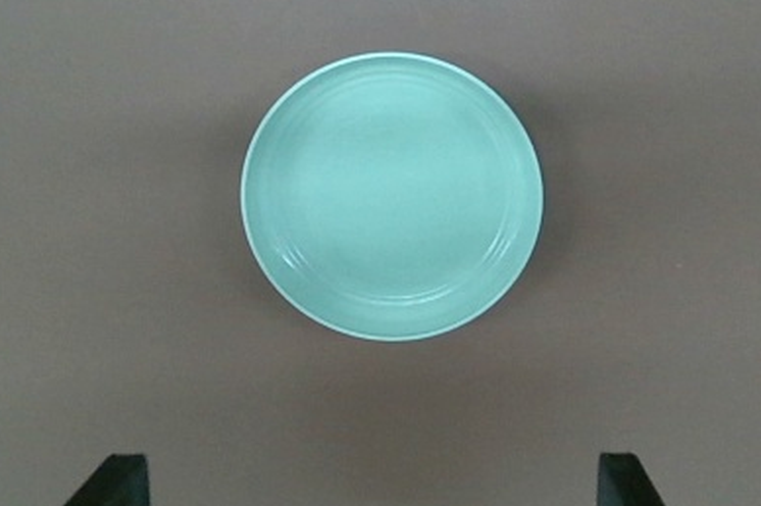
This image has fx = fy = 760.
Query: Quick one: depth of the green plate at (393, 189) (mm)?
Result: approx. 517 mm
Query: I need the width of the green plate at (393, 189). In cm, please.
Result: approx. 19.6 cm
